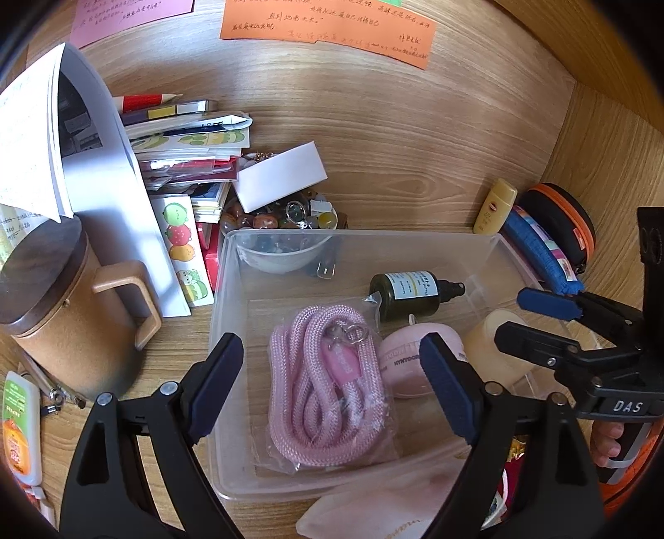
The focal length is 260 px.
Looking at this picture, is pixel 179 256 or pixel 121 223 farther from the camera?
pixel 179 256

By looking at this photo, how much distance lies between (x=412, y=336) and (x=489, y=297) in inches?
6.09

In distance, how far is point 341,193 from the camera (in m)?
0.289

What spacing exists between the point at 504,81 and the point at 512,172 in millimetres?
161

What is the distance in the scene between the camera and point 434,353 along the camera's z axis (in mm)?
93

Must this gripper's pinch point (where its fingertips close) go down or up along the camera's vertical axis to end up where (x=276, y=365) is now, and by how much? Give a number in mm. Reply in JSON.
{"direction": "down", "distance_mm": 28}

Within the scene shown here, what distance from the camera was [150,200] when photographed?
0.122 meters

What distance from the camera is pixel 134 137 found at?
0.119 meters

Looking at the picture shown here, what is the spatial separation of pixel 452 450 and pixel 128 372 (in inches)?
9.66

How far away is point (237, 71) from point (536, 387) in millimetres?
400

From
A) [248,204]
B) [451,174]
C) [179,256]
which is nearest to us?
[179,256]

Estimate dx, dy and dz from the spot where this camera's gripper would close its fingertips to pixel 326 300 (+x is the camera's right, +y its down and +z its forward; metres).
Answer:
(-0.005, -0.005, 0.100)

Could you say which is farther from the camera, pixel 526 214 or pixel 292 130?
pixel 526 214

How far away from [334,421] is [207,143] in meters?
0.184

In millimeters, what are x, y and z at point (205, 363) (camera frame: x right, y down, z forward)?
(-48, 36, 83)

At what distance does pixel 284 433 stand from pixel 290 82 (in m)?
0.276

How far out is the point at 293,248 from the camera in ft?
0.630

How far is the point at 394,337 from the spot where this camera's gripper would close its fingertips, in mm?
45

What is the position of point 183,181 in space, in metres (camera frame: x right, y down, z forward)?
(-0.094, -0.054, 0.135)

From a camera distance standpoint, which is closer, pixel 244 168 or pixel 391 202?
pixel 244 168

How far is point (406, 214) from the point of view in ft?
1.096

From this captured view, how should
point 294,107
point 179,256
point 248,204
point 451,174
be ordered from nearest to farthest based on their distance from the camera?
point 179,256, point 248,204, point 294,107, point 451,174

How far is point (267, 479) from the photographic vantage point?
0.380ft

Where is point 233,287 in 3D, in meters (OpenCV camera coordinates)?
(-0.063, 0.012, 0.153)

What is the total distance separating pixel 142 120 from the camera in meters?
0.130

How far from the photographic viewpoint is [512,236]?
0.316 meters

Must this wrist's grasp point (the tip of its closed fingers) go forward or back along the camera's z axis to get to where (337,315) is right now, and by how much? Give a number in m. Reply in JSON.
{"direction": "forward", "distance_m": 0.050}
